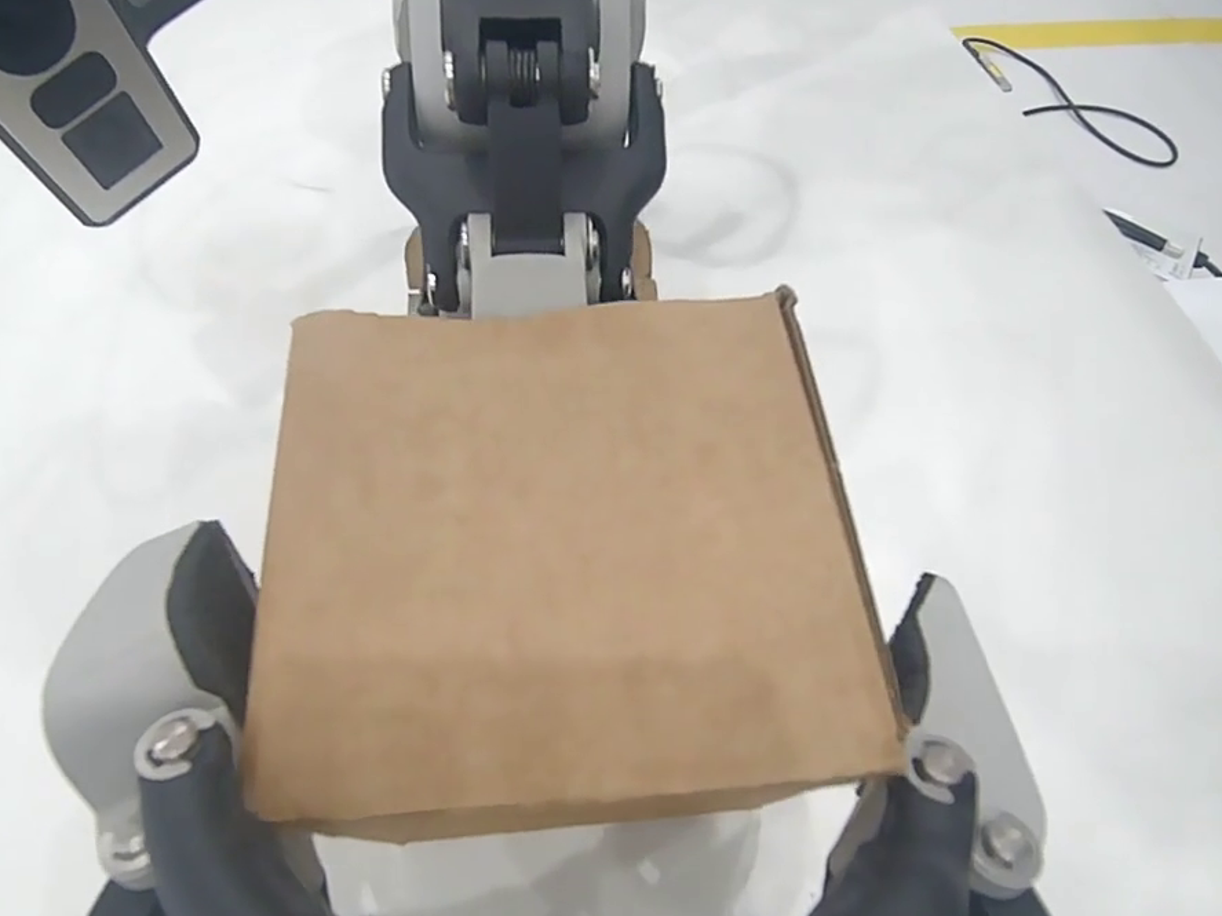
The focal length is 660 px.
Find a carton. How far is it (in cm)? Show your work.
Position in the image: (558, 496)
Edges: (260, 581), (860, 557)
Size in pixels = √((860 - 260)² + (581 - 557)²) = 600 px
True size ≈ 8.1 cm
Depth = focal length × true size / size in pixels = 660 × 8.1 / 600 = 8.9 cm
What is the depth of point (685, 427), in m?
0.10
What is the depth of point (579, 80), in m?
0.10
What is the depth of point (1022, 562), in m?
0.18
